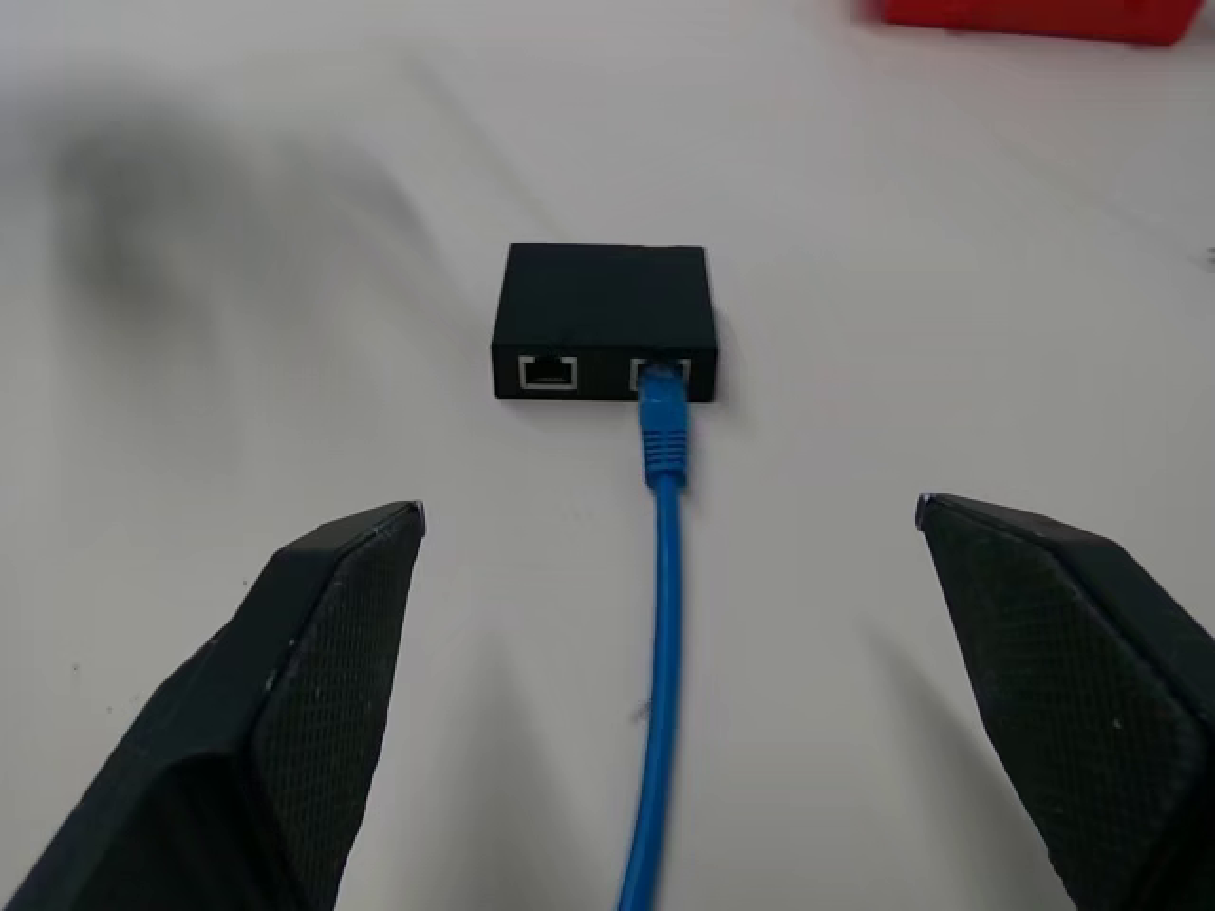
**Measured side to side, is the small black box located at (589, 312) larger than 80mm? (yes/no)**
No.

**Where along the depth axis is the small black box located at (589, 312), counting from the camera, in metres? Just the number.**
0.189

